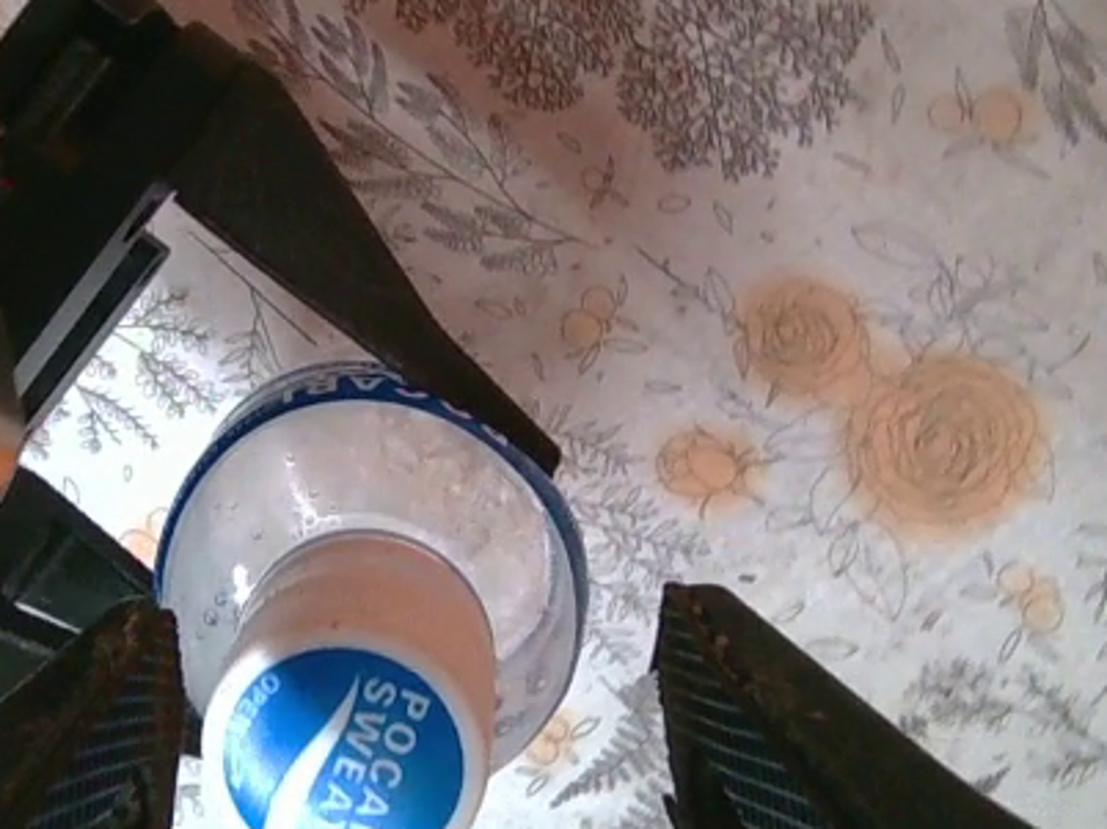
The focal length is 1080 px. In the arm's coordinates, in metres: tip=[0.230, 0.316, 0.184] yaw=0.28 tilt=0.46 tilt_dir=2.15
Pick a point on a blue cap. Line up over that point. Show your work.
Blue cap: pixel (342, 756)
Going straight down, the gripper lands at: (459, 539)
Error right in the picture ≈ -0.010 m
Error up in the picture ≈ -0.016 m
Picture right, in the arm's axes = (cos(yaw), sin(yaw)) = (cos(0.28), sin(0.28)) = (0.961, 0.276)
Picture up, in the arm's axes = (-sin(yaw), cos(yaw)) = (-0.276, 0.961)
Move = error right * picture right + error up * picture up = -0.010 * (0.961, 0.276) + (-0.016) * (-0.276, 0.961) = (-0.005, -0.018) m
New position = tip + move = (0.230, 0.316) + (-0.005, -0.018) = (0.225, 0.298) m
Distance to move = sqrt((-0.005)^2 + (-0.018)^2) = 0.019 m
Lined up to begin with (within 0.02 m)? 0.019 < 0.02, so yes
